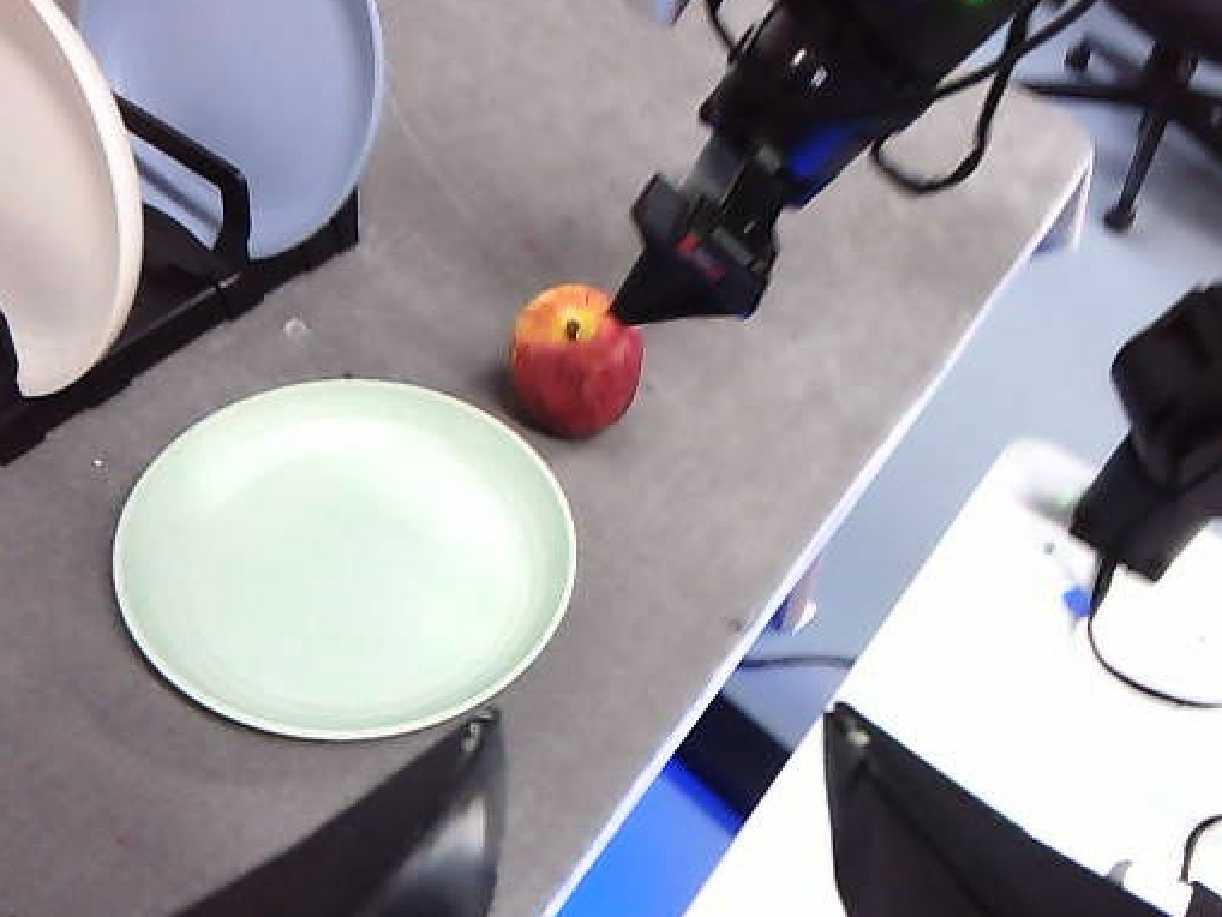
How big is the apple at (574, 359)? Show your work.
Real size ≈ 7.9 cm
Edges: (562, 436), (587, 287)
Apparent size = sqrt((587 - 562)^2 + (436 - 287)^2) = 151 px
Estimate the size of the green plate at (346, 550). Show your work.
Real size ≈ 20.0 cm
Edges: (114, 559), (574, 559)
Apparent size = 574 - 114 = 460 px
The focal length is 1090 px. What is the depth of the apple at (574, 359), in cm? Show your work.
Depth = focal length * real size / apparent size = 1090 * 7.9 / 151 = 57.0 cm
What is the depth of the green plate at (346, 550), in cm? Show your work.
Depth = focal length * real size / apparent size = 1090 * 20.0 / 460 = 47.4 cm
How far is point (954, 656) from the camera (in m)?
0.550
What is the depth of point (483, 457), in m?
0.551
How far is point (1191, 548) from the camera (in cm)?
61.4
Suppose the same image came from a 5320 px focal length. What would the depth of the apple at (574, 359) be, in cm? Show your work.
Depth = focal length * real size / apparent size = 5320 * 7.9 / 151 = 278.3 cm
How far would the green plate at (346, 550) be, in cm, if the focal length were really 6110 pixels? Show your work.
Depth = focal length * real size / apparent size = 6110 * 20.0 / 460 = 265.7 cm
